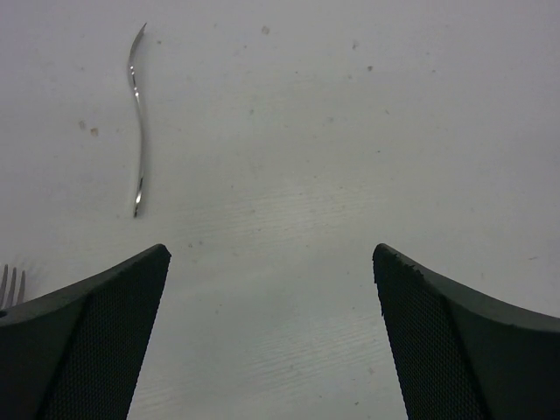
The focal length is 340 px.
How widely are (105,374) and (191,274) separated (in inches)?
7.23

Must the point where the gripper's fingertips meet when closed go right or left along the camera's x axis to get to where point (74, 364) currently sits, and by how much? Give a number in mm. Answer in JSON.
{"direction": "left", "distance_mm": 45}

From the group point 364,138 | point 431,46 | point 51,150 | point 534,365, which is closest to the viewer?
point 534,365

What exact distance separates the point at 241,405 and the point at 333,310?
108mm

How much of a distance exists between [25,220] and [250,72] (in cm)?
22.3

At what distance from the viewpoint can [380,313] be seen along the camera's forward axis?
1.006 feet

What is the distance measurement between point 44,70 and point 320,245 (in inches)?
10.85

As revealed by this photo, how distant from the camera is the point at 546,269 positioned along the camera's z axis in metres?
0.344

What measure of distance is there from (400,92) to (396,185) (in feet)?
0.315

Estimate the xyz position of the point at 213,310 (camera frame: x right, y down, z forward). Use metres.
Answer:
(-0.059, 0.080, 0.281)

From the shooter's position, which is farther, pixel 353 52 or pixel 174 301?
pixel 353 52

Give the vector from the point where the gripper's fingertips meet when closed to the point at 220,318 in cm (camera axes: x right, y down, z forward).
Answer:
(-4.6, 6.3, 13.3)

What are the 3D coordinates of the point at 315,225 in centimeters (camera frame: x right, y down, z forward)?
(2.7, 1.1, 30.6)

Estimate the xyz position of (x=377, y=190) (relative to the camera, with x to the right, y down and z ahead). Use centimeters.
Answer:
(8.7, -2.1, 32.1)

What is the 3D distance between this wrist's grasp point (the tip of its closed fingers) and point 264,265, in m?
0.147

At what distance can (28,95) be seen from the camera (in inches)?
10.83

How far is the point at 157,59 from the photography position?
0.299 metres

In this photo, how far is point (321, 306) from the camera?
29.8 cm

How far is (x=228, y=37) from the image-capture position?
313 mm

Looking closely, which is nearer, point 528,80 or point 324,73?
point 324,73

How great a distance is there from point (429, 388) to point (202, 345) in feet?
0.716

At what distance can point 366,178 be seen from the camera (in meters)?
0.321

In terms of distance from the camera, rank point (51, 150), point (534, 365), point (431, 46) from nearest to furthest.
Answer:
point (534, 365) < point (51, 150) < point (431, 46)

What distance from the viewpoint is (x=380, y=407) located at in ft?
0.971

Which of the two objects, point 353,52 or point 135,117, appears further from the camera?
point 353,52

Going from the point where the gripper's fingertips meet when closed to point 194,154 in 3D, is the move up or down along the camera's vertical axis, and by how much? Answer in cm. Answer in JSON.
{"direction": "up", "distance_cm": 7.5}

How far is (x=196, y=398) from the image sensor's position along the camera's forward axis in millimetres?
270
